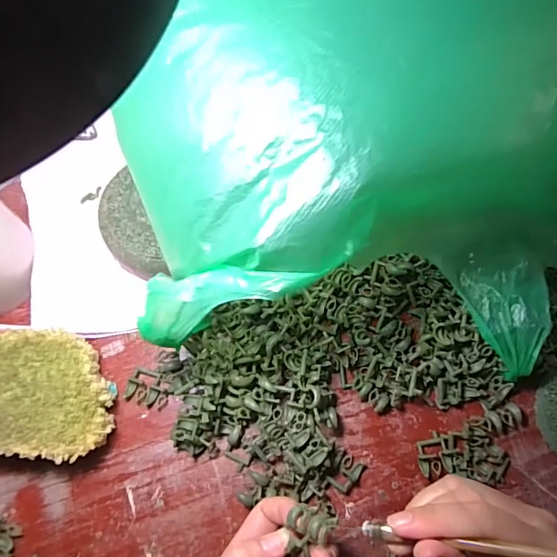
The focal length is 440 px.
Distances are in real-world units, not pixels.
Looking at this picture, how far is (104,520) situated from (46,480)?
0.057m

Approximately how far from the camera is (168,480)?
338 mm

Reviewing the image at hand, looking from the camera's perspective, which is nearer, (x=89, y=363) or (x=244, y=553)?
(x=244, y=553)

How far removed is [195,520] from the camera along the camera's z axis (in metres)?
0.327

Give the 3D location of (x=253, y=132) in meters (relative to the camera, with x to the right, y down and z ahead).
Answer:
(-0.011, -0.068, 0.224)

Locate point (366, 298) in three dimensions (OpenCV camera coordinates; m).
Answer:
(0.076, 0.018, 0.375)

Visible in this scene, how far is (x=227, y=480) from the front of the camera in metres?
0.337

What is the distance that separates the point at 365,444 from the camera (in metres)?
0.346

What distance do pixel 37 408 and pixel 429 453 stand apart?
0.303 metres

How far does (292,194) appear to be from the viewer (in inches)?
8.52

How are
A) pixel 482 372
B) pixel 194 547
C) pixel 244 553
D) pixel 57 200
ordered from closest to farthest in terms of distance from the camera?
pixel 244 553
pixel 194 547
pixel 482 372
pixel 57 200

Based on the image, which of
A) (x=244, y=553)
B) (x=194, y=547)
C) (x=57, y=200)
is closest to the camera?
(x=244, y=553)

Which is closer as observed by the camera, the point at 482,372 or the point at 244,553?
the point at 244,553

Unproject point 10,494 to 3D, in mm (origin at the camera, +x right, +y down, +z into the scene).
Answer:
(-211, 171, 337)

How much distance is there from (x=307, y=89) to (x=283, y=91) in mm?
11

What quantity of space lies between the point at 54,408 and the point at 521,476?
374 mm

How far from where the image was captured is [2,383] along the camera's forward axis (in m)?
0.324

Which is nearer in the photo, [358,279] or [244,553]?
[244,553]

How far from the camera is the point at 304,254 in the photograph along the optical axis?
22.4 cm

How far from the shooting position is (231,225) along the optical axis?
0.772ft

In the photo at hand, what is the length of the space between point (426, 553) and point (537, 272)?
24.1 cm

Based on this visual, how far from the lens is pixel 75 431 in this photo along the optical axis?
318 mm

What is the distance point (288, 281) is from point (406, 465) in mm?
211
